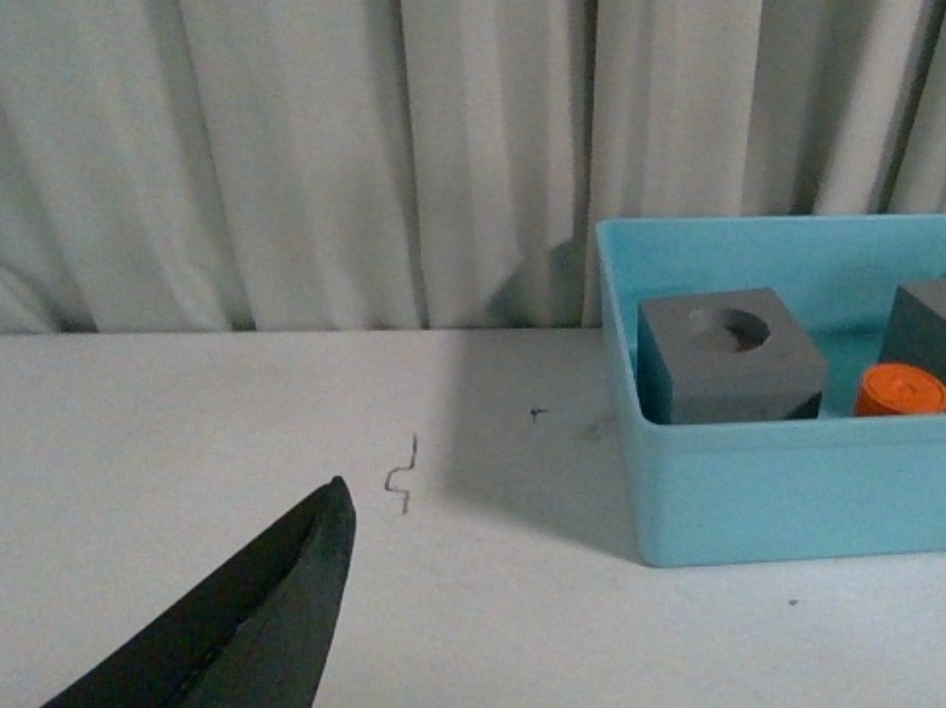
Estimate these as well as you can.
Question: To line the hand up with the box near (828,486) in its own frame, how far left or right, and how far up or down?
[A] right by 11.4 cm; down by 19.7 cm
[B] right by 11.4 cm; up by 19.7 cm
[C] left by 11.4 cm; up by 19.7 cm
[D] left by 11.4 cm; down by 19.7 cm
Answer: [A]

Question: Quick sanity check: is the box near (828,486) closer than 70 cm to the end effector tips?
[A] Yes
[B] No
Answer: [A]

